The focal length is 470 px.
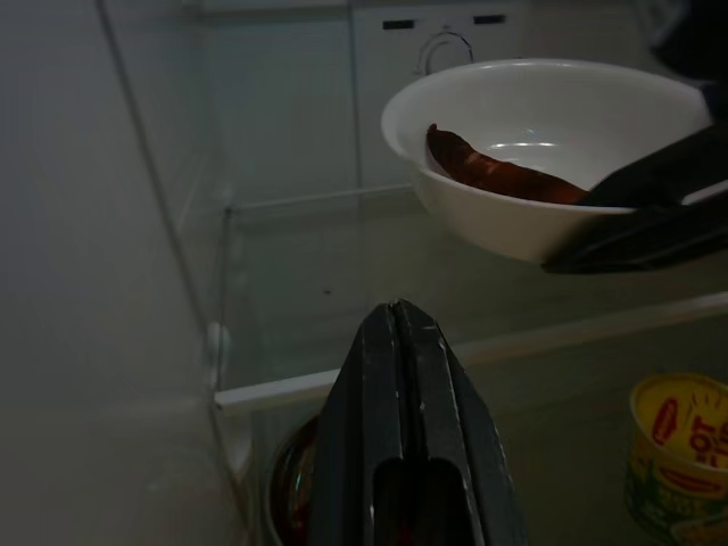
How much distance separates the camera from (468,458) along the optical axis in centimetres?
6.7

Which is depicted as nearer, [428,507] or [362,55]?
[428,507]

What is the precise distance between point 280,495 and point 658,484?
285 millimetres

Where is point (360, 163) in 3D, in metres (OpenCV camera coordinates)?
(-0.009, -0.117, 0.498)

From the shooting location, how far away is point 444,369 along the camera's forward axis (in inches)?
3.08

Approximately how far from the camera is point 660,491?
33.7 centimetres

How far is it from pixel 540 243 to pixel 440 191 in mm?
44

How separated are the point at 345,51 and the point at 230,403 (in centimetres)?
37.0

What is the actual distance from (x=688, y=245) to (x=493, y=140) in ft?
0.522

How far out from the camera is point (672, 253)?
150 millimetres

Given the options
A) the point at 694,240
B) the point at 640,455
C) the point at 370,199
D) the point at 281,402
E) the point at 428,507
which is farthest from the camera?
the point at 370,199

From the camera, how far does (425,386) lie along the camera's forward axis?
0.245 ft

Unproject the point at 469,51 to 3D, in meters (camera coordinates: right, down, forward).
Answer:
(0.105, -0.228, 0.477)

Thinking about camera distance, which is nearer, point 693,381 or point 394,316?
point 394,316

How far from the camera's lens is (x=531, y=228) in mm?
169

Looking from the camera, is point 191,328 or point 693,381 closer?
point 191,328

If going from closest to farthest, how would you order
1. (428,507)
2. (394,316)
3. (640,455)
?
(428,507) < (394,316) < (640,455)

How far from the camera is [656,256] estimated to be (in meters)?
0.151

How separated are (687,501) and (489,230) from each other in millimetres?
289

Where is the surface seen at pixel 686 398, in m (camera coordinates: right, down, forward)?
(0.249, 0.099, 0.359)

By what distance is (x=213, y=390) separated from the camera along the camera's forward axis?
242 mm

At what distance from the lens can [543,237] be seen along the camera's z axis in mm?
170

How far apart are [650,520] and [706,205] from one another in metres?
0.325
